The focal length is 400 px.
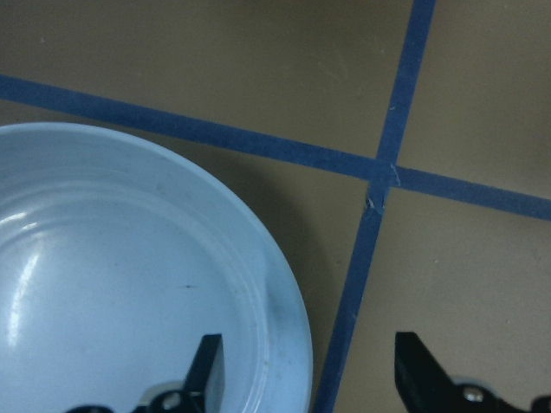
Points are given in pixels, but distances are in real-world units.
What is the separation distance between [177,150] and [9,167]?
6.8cm

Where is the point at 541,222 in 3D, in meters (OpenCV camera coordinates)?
(0.128, 0.008, 0.192)

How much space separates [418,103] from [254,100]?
74 mm

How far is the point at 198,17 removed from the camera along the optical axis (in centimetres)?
17.3

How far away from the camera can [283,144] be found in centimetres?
18.1

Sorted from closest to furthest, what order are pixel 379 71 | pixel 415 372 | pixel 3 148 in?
1. pixel 415 372
2. pixel 3 148
3. pixel 379 71

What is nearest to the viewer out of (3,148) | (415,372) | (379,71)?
(415,372)

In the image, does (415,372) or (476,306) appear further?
(476,306)

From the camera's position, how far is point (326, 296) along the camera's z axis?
7.47 inches

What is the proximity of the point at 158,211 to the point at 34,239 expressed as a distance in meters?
0.056

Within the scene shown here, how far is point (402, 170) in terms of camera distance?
185mm

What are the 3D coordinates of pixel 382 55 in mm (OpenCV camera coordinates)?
(48, -67, 179)

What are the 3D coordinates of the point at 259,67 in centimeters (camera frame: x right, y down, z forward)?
(-0.7, -6.1, 17.6)

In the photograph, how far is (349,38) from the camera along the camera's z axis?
17.7 cm

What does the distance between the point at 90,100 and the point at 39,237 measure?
0.064 meters

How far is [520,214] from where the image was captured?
19.1 cm

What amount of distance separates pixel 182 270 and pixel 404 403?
0.342 ft

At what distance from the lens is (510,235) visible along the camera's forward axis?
0.629 feet

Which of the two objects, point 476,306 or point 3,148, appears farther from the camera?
point 476,306

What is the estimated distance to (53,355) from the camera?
18.3 centimetres

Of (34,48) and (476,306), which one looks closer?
(34,48)

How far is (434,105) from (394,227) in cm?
5.8

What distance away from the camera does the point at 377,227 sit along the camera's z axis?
0.615 ft
